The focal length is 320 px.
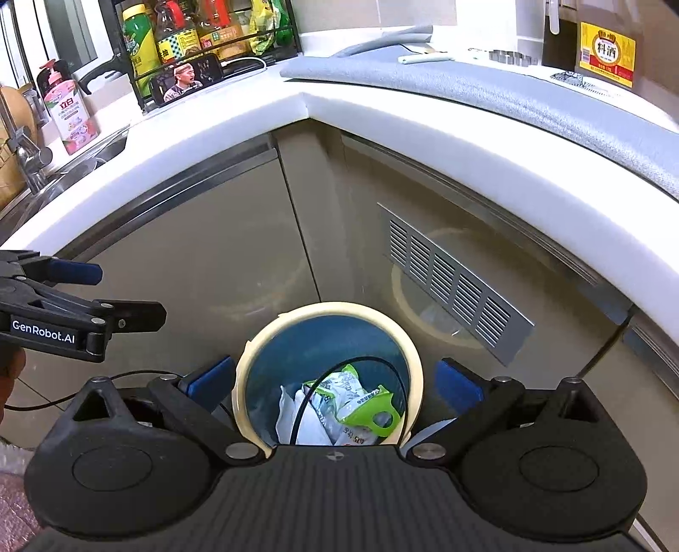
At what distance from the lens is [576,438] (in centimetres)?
5.0

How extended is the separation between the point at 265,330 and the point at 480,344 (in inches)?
13.38

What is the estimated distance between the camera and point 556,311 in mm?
203

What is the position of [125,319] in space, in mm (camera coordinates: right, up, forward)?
(-121, -20, 151)

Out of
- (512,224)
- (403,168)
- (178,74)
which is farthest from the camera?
(178,74)

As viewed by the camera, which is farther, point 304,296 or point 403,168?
point 304,296

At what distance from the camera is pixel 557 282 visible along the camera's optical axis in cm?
19.2

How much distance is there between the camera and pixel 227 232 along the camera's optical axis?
0.41 meters

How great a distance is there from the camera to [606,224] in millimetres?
122

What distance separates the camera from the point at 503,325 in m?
0.27

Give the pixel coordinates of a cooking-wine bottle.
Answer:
(607, 53)

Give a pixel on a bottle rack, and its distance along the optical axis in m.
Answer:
(203, 38), 0.513 m

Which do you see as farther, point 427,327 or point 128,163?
point 427,327

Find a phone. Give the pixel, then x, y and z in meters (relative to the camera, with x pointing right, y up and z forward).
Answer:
[186,80], at (-0.328, 0.441, 0.529)

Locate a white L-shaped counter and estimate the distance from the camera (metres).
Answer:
(238,123), 0.318 metres

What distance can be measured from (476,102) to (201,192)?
317mm

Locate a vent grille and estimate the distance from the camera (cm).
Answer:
[454,284], 31.8 cm

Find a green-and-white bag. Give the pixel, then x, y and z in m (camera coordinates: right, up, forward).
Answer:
[361, 403], at (0.042, -0.210, 0.532)

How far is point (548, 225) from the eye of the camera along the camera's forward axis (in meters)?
0.16

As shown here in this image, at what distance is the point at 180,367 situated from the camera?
50.3 centimetres

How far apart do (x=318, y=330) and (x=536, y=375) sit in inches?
14.94

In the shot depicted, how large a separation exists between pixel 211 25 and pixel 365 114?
1.886 ft

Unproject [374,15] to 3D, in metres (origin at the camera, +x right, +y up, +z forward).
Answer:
(0.067, 0.485, 0.417)
